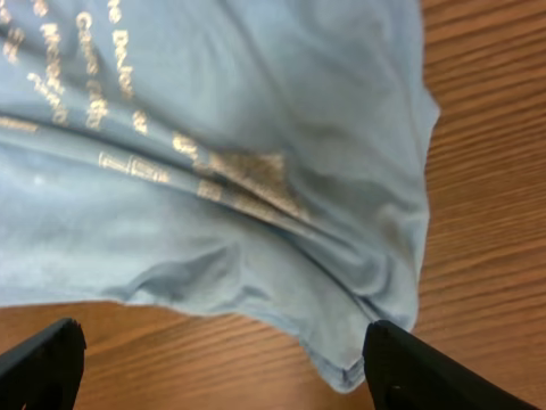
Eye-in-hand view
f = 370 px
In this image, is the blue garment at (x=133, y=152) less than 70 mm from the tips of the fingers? No.
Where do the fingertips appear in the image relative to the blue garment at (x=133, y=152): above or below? Below.
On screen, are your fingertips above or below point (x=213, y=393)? Above.
